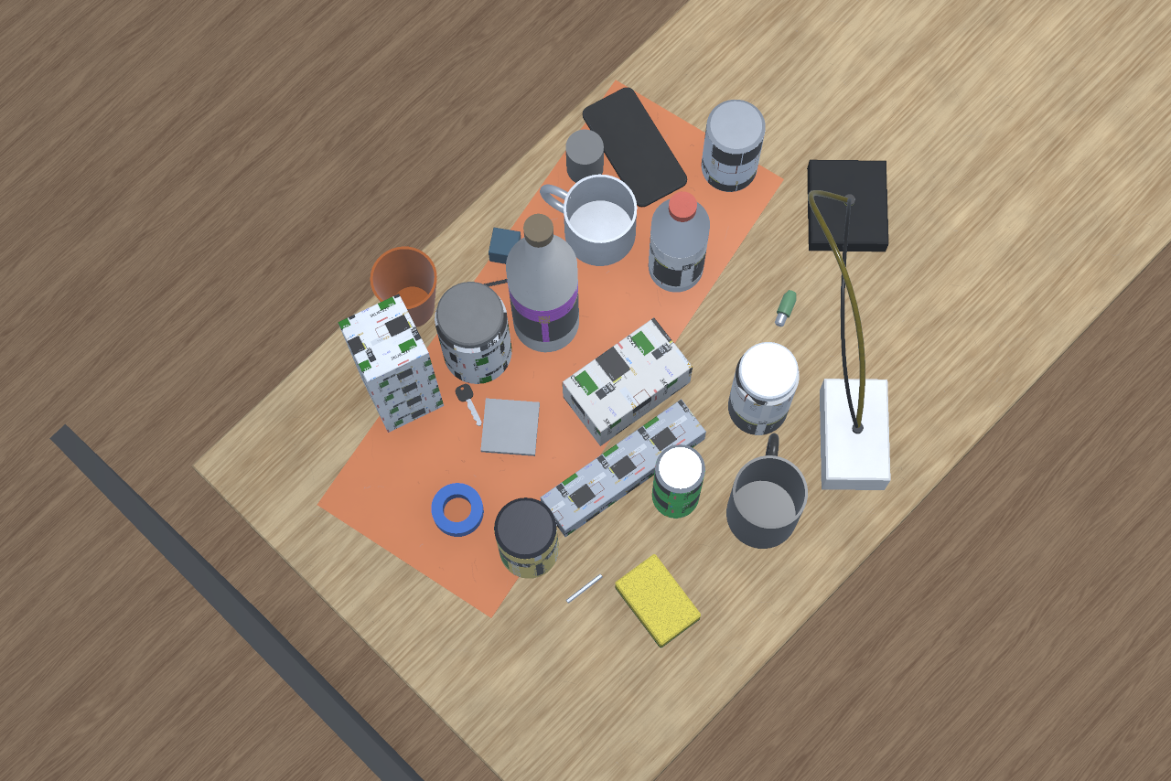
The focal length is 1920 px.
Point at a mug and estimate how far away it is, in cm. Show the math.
Position in the image: (596, 218)
Opposite edges: (579, 180), (622, 258)
Size in pixels = √((622 − 579)² + (258 − 180)²) = 89 px
True size ≈ 10.2 cm
Distance = focal length × true size ÷ size in pixels = 1920 × 10.2 ÷ 89 = 220.0 cm
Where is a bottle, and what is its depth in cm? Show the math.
Position in the image: (678, 242)
Opposite edges: (650, 239), (706, 244)
Size in pixels = √((706 − 650)² + (244 − 239)²) = 56 px
True size ≈ 6.1 cm
Distance = focal length × true size ÷ size in pixels = 1920 × 6.1 ÷ 56 = 209.1 cm
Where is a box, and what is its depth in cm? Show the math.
Position in the image: (620, 468)
Opposite edges: (554, 516), (694, 418)
Size in pixels = √((694 − 554)² + (516 − 418)²) = 171 px
True size ≈ 19.1 cm
Distance = focal length × true size ÷ size in pixels = 1920 × 19.1 ÷ 171 = 214.5 cm
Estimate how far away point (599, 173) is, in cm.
224.3
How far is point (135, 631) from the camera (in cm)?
288.8
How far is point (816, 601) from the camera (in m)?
2.119
